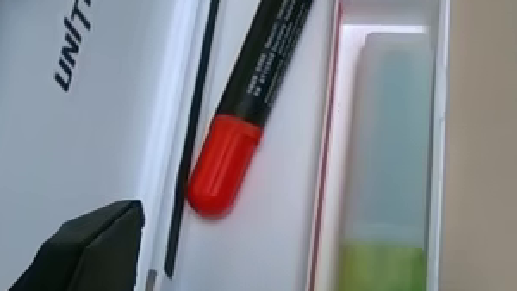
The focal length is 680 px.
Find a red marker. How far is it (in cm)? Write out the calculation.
Position in the image: (252, 90)
Endpoints: (240, 52), (285, 70)
Span in the image = √((285 − 240)² + (70 − 52)²) = 48 px
Physical span ≈ 1.7 cm
Depth = focal length × physical span / span in the image = 680 × 1.7 / 48 = 24.1 cm
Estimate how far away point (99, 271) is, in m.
0.102
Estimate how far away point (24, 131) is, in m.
0.177
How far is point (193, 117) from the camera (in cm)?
23.8
